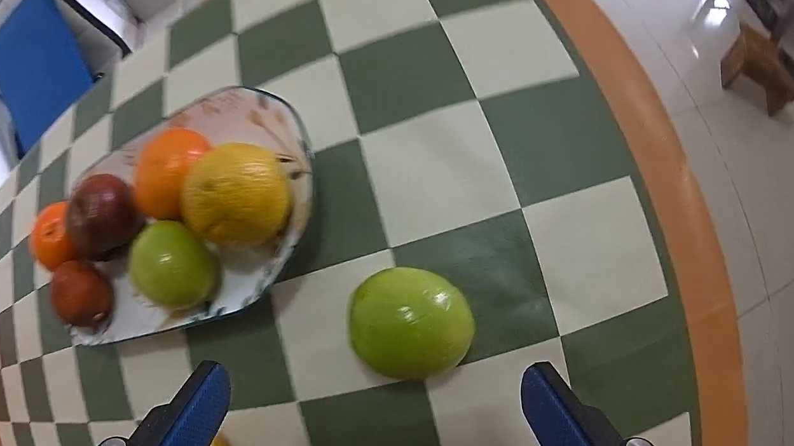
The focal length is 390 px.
(1) Determine the physical width of the green fruit at 410,320. (Unit: inches) Just the number.
Solution: 2.3
(2) If I'm looking through this camera, how far away is the dimpled yellow citrus at 237,200? (Unit: inches) Just the number.
Solution: 7.4
(3) Identify the one closer to the camera: the green fruit at 410,320 or the oval floral-patterned ceramic plate at 237,114.
Solution: green fruit
